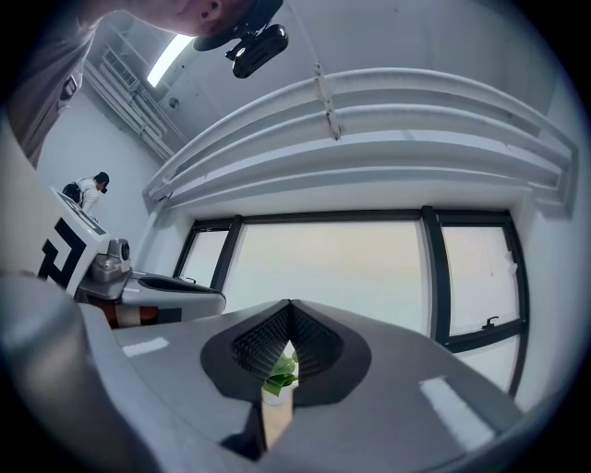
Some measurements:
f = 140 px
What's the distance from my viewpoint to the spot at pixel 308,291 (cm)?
Depth: 88.9 centimeters.
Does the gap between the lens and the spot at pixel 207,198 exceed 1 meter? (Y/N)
Y
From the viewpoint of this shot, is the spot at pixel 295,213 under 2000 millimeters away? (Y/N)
Y
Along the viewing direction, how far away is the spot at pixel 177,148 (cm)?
Its depth is about 192.2 centimeters.
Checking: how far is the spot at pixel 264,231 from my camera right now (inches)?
About 49.6 inches from the camera.
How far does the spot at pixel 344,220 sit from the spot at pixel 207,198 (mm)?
About 1410 millimeters.
